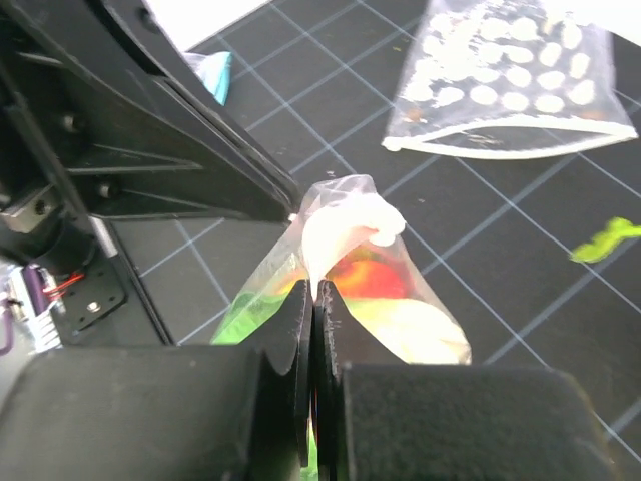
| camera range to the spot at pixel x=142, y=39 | 126 mm |
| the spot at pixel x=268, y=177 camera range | 149 mm |
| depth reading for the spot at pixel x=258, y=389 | 39 mm |
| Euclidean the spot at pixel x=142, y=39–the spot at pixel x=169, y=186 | 52 mm |
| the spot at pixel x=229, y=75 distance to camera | 606 mm |
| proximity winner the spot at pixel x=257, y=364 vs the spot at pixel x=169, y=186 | the spot at pixel x=257, y=364 |
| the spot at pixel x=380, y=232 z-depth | 151 mm |
